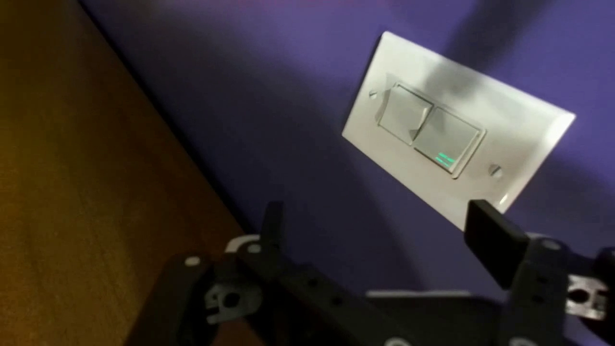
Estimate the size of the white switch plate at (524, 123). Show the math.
Physical size ≈ 12.2 cm
Opposite edges: (355, 100), (530, 177)
Size in pixels = √((530 - 355)² + (177 - 100)²) = 191 px
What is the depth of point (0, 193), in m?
0.303
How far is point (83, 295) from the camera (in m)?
0.253
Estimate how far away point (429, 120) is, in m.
0.211
